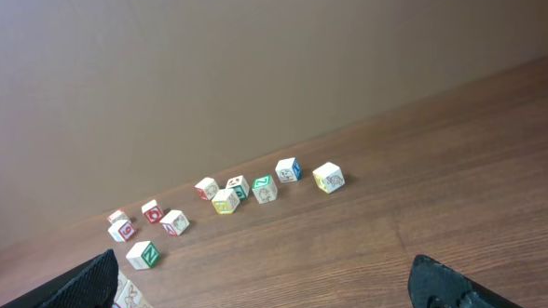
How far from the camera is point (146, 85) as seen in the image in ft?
1.91

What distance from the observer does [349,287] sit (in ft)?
0.96

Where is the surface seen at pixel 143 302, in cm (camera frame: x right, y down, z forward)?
(-15.3, 17.5, 34.6)

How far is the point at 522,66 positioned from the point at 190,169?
66.5 cm

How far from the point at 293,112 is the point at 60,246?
0.58 meters

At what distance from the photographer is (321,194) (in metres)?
0.44

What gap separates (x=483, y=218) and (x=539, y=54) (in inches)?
17.12

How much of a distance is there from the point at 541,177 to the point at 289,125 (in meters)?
0.39

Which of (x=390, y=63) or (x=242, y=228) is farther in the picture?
(x=390, y=63)

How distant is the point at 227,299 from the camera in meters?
0.34

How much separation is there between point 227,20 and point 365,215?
398 millimetres

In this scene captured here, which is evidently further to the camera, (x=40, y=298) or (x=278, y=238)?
(x=278, y=238)

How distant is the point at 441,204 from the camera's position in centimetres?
34.2

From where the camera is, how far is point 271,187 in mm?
477

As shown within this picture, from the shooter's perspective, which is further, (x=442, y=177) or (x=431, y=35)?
(x=431, y=35)

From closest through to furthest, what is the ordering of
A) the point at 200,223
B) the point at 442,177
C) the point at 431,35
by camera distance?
the point at 442,177, the point at 200,223, the point at 431,35

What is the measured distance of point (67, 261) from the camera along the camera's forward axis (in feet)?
1.84

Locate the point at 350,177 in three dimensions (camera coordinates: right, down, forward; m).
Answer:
(0.114, 0.035, 0.455)

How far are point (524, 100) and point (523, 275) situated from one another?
1.058ft

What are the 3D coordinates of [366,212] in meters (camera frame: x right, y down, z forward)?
(0.114, 0.073, 0.376)

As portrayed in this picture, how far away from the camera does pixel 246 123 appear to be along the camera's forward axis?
2.018 feet

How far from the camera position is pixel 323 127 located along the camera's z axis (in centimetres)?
61.9

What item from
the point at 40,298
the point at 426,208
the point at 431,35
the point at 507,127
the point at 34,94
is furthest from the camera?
the point at 34,94
